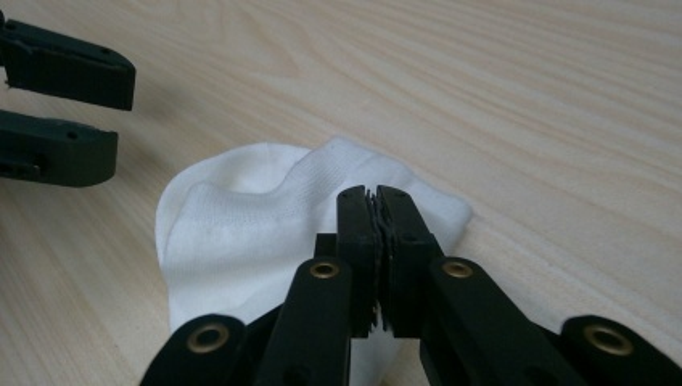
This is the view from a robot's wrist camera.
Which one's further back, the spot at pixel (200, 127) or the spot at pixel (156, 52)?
It's the spot at pixel (156, 52).
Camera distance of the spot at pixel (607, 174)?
125 mm from the camera.
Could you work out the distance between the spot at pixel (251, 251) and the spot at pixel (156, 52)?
Best guess: 165 mm.
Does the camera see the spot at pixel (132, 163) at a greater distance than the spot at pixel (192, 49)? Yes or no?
No.
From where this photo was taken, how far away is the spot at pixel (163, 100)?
Roughly 180 mm from the viewpoint.
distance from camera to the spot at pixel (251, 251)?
It's 93 mm away.
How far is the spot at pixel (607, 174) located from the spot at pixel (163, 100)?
Approximately 200 mm.
